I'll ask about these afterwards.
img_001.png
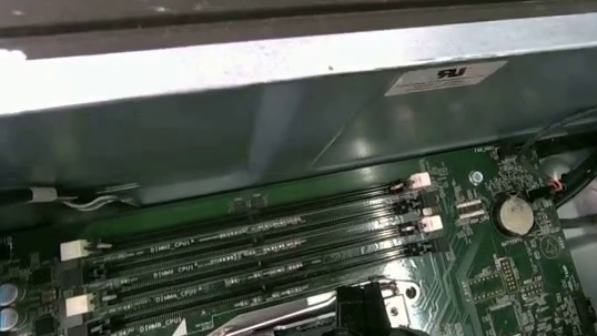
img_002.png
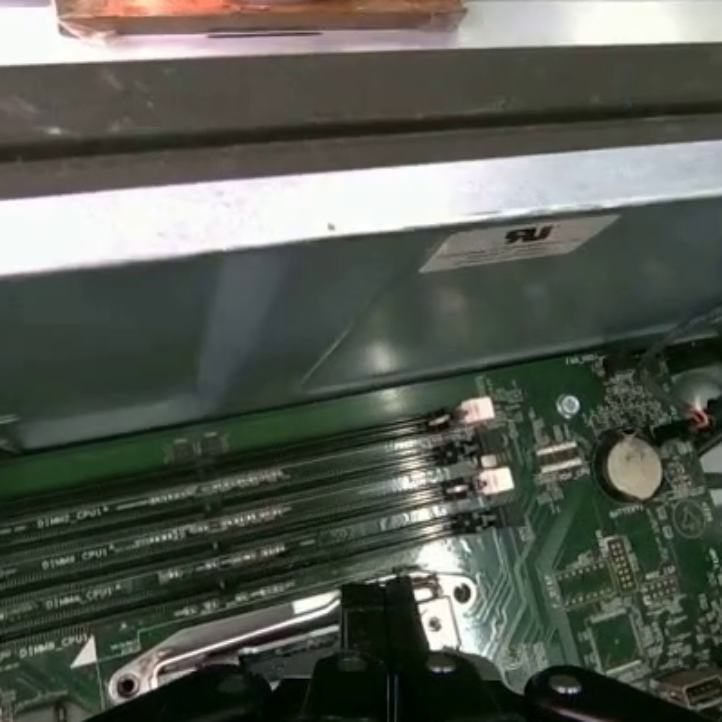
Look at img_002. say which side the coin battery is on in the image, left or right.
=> Right.
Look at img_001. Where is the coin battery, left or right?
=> Right.
